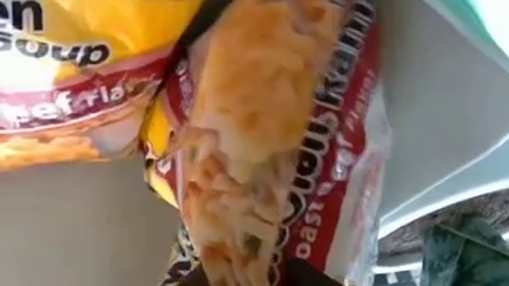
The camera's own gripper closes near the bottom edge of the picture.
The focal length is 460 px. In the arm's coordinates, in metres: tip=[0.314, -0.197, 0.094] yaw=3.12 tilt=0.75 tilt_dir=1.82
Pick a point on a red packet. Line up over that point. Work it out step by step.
Red packet: at (264, 168)
Spot straight below the gripper: (203, 89)
Offset right in the image ~ 0.002 m
Offset up in the image ~ 0.025 m, after correcting for the viewing angle (in raw pixels, the point is below the landing spot)
Image right, in the arm's axes = (cos(yaw), sin(yaw)) = (cos(3.12), sin(3.12)) = (-1.000, 0.022)
Image up, in the arm's axes = (-sin(yaw), cos(yaw)) = (-0.022, -1.000)
Move = offset right * image right + offset up * image up = 0.002 * (-1.000, 0.022) + 0.025 * (-0.022, -1.000) = (-0.003, -0.025) m
Target = tip + move = (0.314, -0.197) + (-0.003, -0.025) = (0.311, -0.222) m
Length of the move = sqrt((-0.003)**2 + (-0.025)**2) = 0.025 m
Lined up to begin with (within 0.02 m)? 0.025 >= 0.02, so no
